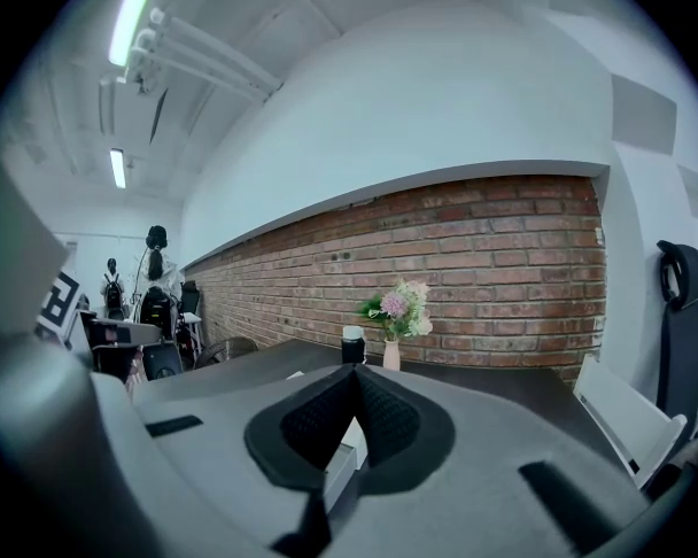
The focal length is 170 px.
**Question:** What depth does the camera see the spot at (256, 165) at (mm)? A rough figure will do.
**Answer:** 1010 mm

**Question:** The spot at (258, 351) — depth (mm)? A rough figure will do.
**Answer:** 745 mm

**Question:** Depth of the spot at (405, 153) from the viewer (mm)? A rough figure will do.
**Answer:** 497 mm

**Question:** What is the distance between the spot at (378, 171) and the spot at (405, 153), measured point to point (mm)? A rough figure will do.
**Answer:** 115 mm

**Question:** How far is the spot at (471, 185) located from the spot at (466, 208) (mm)? A rough figure will do.
**Answer:** 92 mm

